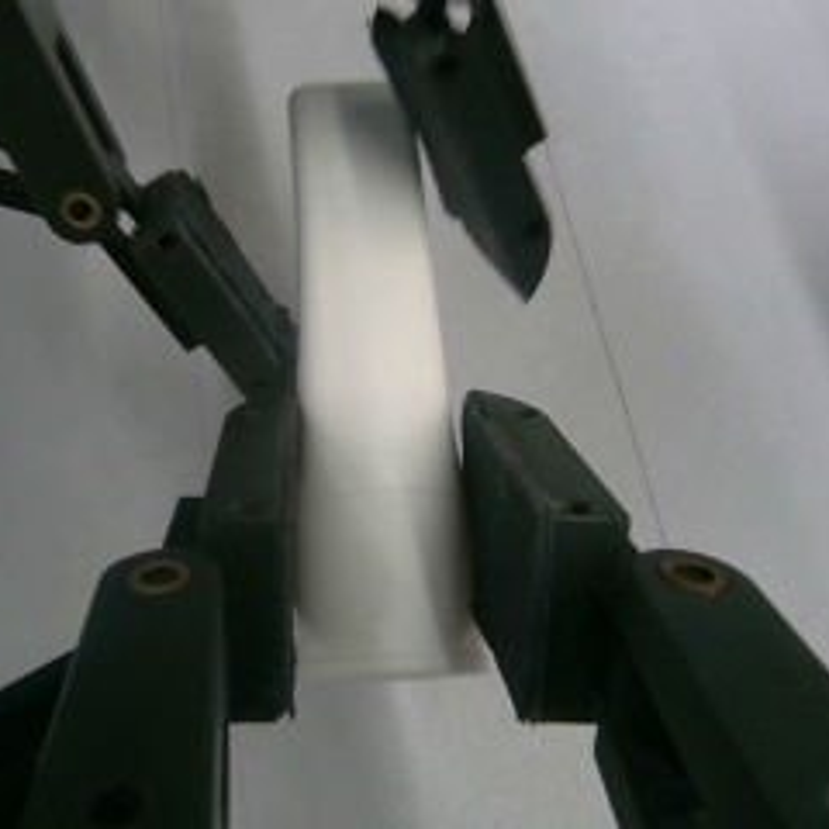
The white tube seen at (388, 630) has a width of 1.6cm.
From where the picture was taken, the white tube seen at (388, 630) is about 7.8cm away.
